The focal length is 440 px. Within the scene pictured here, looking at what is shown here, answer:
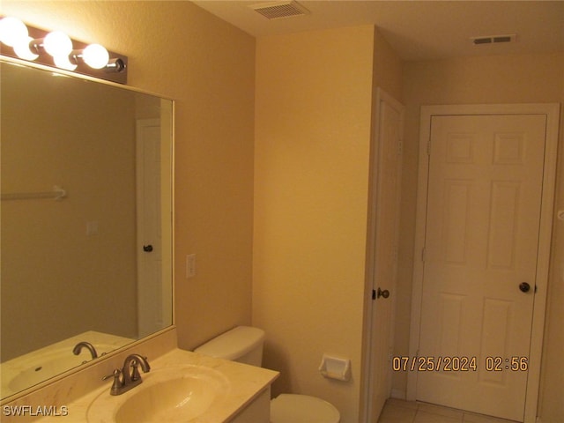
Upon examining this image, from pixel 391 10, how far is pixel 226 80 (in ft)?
2.87

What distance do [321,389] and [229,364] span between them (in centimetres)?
91

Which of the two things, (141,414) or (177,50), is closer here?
(141,414)

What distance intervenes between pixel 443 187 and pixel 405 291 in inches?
30.8

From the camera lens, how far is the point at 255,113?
256cm

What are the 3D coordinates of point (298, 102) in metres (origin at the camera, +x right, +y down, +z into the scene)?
(0.09, -0.61, 2.45)

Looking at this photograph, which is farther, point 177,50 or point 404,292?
point 404,292

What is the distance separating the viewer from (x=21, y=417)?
1320mm

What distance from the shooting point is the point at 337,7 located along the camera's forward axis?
203 cm

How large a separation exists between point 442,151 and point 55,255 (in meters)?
2.44

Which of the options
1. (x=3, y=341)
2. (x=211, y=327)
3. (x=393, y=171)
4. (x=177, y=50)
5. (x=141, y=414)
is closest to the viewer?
(x=3, y=341)

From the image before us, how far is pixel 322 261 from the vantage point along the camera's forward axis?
245 centimetres

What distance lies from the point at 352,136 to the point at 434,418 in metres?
2.02

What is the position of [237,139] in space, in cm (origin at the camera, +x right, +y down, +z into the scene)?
(-25, -40, 242)

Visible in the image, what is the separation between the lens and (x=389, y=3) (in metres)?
1.96

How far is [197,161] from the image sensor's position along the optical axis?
210cm

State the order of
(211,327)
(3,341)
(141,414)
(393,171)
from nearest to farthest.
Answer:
(3,341), (141,414), (211,327), (393,171)

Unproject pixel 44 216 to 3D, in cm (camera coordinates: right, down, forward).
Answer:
(-77, 2, 143)

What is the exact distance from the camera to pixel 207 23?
6.93ft

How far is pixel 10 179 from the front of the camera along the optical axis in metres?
1.31

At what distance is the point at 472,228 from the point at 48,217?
2.53m

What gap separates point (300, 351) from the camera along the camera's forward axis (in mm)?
2566
